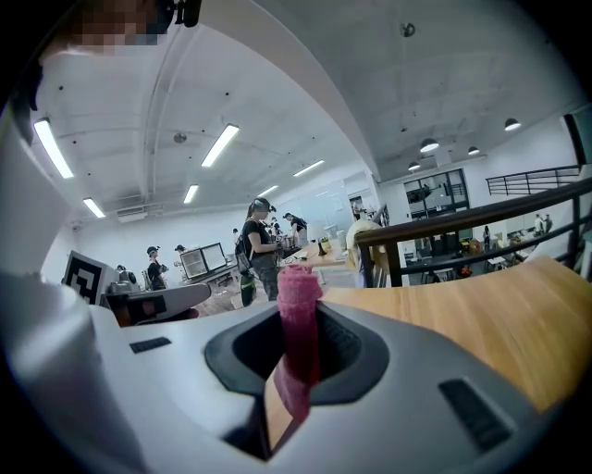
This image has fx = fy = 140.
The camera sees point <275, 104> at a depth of 7 ft.
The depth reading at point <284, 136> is 11 ft.
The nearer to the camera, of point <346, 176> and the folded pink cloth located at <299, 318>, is the folded pink cloth located at <299, 318>.
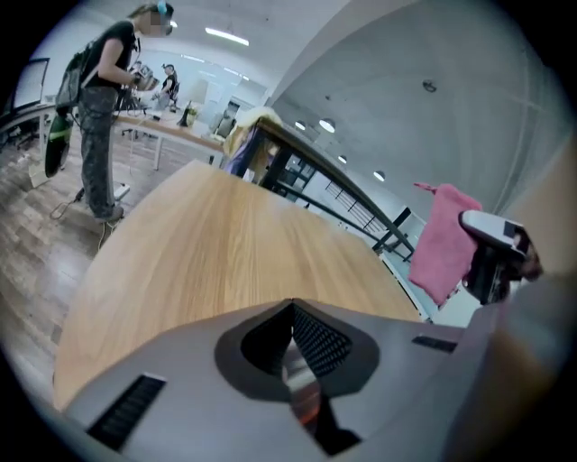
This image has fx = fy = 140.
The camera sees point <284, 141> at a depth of 2 ft.
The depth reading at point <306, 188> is 24 ft.
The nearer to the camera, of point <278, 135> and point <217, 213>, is point <217, 213>.
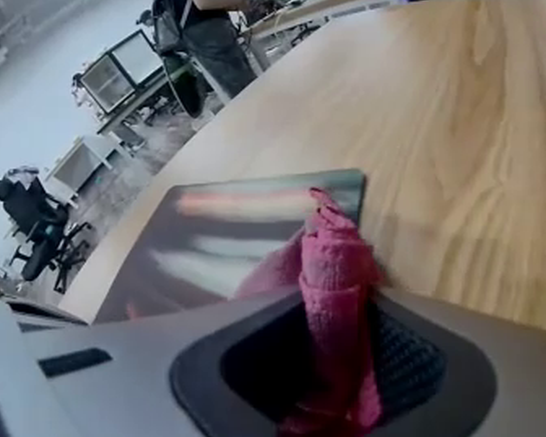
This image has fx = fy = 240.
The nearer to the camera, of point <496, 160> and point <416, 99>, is point <496, 160>.
